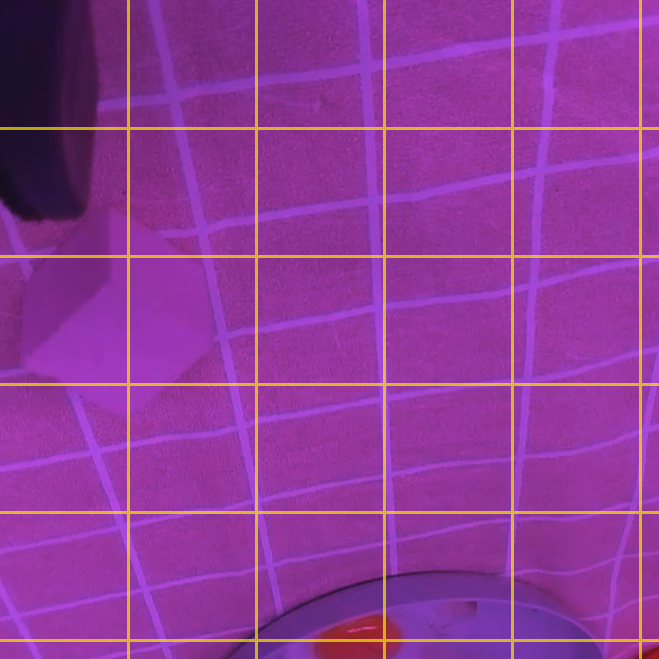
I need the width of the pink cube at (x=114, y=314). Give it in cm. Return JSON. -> {"value_cm": 5}
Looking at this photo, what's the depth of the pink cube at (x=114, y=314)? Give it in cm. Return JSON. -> {"value_cm": 25}
